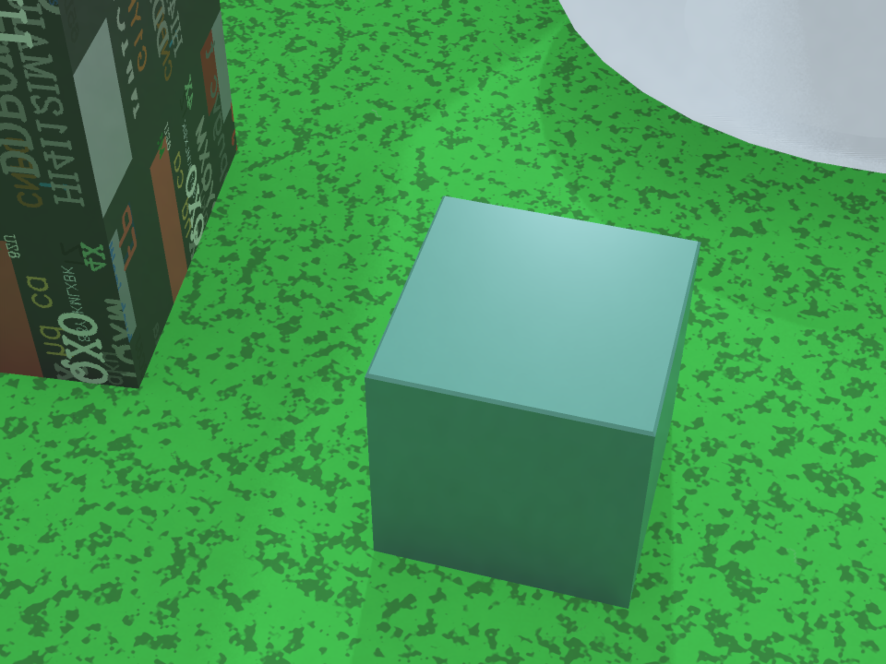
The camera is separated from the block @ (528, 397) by 25.9 centimetres.
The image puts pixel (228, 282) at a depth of 35.6 centimetres.
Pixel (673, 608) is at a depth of 29.0 centimetres.
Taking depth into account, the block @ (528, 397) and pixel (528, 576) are 4.8 centimetres apart.
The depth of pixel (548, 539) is 28.1 centimetres.
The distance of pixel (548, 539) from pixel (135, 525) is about 8.6 centimetres.
